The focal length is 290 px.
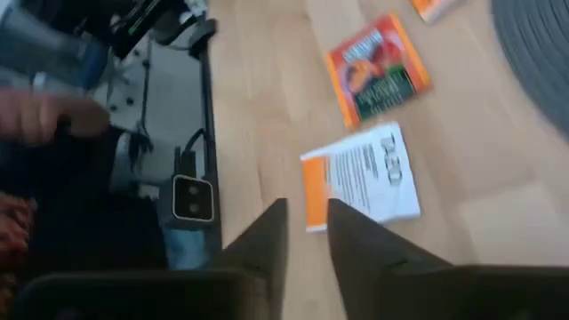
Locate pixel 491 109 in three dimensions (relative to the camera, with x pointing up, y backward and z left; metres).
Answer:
(0.030, -0.167, -0.122)

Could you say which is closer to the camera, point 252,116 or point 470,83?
point 470,83

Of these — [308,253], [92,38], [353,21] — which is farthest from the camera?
[92,38]

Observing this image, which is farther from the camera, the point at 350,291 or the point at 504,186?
the point at 504,186

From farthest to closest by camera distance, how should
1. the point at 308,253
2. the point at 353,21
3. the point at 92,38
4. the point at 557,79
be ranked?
the point at 92,38, the point at 353,21, the point at 308,253, the point at 557,79

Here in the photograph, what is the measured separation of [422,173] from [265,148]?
0.14 metres

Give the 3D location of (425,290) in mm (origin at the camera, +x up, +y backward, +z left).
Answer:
(-22, -49, -25)

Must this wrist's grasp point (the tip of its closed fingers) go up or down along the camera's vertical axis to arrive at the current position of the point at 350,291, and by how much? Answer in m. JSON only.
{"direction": "down", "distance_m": 0.019}

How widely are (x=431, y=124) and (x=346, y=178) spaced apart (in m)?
0.07

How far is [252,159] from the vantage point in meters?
0.28

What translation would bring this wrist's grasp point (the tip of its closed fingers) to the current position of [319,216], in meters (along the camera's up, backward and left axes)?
(-0.022, -0.105, -0.017)

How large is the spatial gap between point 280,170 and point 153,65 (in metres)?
2.85

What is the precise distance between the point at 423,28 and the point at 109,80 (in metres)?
3.15

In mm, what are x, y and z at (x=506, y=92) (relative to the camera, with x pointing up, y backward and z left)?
(40, -164, -129)

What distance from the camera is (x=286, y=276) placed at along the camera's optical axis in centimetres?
22.2

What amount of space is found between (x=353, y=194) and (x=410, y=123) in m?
0.06

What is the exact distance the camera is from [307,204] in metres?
0.23

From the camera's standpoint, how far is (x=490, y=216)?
0.15 meters

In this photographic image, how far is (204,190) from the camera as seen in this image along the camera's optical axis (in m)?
0.29

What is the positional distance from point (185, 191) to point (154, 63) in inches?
110.59

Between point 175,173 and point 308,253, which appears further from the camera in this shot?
point 175,173

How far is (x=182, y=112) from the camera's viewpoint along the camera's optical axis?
2.09 metres

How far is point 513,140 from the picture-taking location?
0.16 meters

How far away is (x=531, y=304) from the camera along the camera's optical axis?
0.04 m

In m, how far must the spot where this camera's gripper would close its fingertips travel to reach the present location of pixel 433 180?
0.11

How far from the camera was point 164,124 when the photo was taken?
2.21m

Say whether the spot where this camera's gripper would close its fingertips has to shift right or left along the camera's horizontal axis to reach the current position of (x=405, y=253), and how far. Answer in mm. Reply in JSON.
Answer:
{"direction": "right", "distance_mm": 17}
